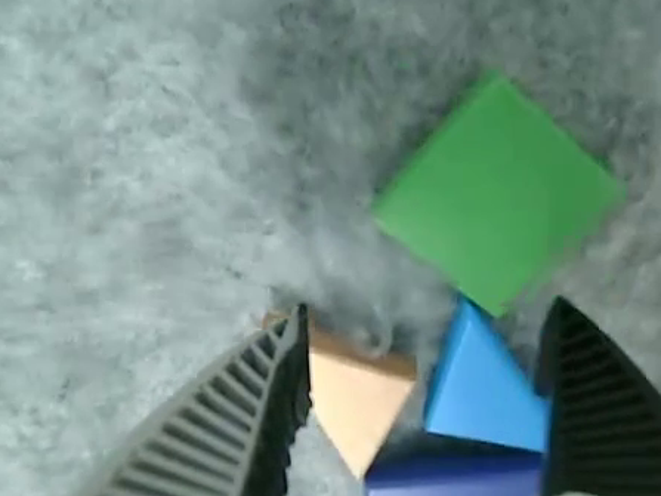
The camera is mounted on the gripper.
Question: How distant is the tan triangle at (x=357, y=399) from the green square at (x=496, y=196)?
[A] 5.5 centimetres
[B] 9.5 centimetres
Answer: [A]

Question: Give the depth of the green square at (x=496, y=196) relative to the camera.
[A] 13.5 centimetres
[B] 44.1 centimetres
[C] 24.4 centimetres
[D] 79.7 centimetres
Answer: [A]

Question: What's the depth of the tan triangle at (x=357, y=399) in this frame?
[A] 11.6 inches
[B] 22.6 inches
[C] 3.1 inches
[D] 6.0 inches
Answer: [D]

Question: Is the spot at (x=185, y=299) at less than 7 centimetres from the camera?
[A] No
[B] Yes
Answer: [A]

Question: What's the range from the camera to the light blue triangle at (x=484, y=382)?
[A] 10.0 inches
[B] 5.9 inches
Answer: [B]

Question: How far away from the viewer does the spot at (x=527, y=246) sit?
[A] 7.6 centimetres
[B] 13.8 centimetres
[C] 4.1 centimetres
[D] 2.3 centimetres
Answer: [B]

